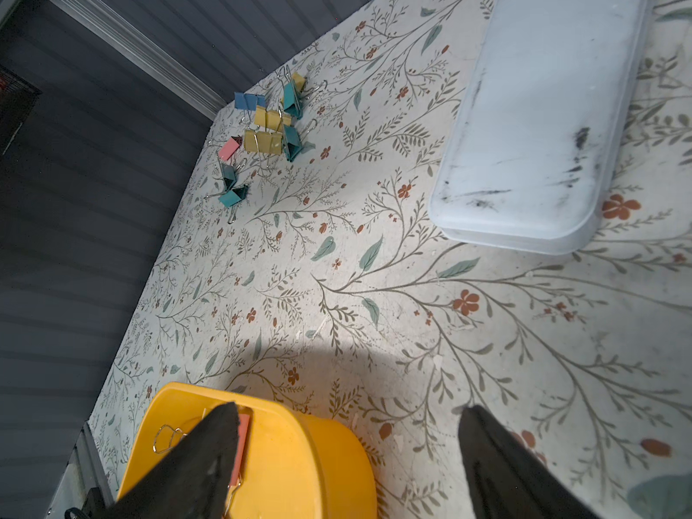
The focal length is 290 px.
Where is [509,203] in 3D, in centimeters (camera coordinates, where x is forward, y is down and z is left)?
(15.6, -2.9, -8.9)

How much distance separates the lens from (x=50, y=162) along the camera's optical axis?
0.567 m

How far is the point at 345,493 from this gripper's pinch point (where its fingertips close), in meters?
0.081

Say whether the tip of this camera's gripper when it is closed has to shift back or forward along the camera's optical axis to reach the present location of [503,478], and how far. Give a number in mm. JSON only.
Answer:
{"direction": "back", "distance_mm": 25}

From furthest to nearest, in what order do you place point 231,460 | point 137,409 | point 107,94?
point 107,94, point 137,409, point 231,460

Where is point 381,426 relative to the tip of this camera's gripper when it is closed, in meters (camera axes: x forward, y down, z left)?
(0.099, 0.055, -0.022)

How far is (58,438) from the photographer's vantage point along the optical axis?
0.593 metres

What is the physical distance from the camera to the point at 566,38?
0.537 ft

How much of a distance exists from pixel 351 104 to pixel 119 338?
2.237ft

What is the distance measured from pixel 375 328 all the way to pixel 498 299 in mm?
90

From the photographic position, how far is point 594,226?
14.2 centimetres

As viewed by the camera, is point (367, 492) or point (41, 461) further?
point (41, 461)

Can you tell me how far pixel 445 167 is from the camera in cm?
19.2

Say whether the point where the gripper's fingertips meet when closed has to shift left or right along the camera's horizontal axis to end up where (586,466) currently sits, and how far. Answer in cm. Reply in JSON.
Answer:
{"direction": "right", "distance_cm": 10.4}

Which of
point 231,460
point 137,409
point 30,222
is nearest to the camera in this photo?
point 231,460

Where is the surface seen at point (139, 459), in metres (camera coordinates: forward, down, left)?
(0.273, 0.171, 0.189)

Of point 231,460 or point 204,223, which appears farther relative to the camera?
point 204,223

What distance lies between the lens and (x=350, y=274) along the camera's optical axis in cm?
26.0

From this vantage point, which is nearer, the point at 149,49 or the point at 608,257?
the point at 608,257

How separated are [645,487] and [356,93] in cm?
37.7

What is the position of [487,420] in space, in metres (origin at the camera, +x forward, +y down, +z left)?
(0.082, 0.042, -0.040)

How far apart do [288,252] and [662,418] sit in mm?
300

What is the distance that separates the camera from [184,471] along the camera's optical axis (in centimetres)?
6.9

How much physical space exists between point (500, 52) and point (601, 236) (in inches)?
5.10

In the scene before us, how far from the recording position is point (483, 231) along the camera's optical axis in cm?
16.6

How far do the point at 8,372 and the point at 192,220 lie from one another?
1.328 feet

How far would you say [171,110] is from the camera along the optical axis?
0.715 metres
